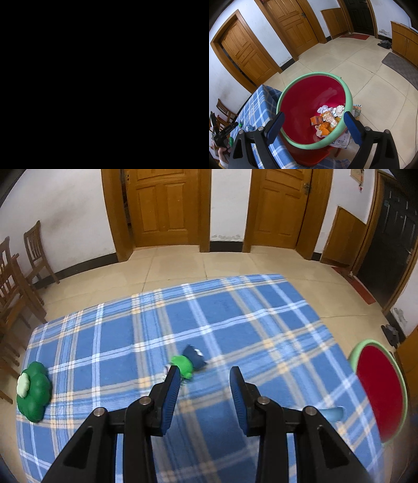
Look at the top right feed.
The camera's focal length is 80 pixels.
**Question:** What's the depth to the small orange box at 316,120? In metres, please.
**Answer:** 0.376 metres.

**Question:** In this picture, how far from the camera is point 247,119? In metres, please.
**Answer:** 0.266 metres.

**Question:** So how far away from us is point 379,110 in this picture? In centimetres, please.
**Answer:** 50.7 centimetres.

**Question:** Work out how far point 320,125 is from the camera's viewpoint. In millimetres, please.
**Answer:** 358 millimetres.

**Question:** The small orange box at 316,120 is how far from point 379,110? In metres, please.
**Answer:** 0.572 metres.

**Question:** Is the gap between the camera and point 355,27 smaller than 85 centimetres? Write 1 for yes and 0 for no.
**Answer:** 0

